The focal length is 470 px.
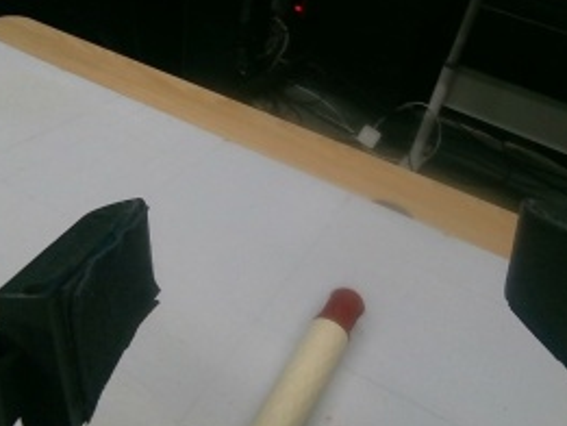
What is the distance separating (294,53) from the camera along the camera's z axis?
1.974 metres

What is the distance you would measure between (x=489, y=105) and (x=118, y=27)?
1187mm

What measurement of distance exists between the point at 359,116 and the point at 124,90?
148.5 cm

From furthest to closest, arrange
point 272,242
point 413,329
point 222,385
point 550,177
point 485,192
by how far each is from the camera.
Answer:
point 550,177 → point 485,192 → point 272,242 → point 413,329 → point 222,385

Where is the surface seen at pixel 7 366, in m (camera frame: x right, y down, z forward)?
(-0.037, 0.021, 0.064)

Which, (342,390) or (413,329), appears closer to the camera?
(342,390)

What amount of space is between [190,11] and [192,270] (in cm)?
146.3

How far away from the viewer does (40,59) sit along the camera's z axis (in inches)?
18.95

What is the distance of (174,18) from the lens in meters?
1.537

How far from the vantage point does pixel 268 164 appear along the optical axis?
1.306 feet

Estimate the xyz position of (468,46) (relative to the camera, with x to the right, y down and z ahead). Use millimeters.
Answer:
(586, -527, 1479)

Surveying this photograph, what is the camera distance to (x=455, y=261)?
0.338m

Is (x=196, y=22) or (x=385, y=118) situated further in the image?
(x=385, y=118)

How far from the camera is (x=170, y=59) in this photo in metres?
1.617

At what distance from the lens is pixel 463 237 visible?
387 millimetres

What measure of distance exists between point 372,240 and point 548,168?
5.908 feet

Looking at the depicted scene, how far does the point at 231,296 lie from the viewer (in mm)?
286

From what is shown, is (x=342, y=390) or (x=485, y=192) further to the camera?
(x=485, y=192)

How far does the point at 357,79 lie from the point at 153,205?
165.7 centimetres

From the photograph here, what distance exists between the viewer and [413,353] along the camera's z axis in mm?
273

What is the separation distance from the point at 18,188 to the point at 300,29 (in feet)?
5.906

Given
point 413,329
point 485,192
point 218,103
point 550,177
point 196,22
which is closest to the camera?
point 413,329

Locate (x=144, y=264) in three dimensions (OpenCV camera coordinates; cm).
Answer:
(-2.8, 1.0, 9.6)
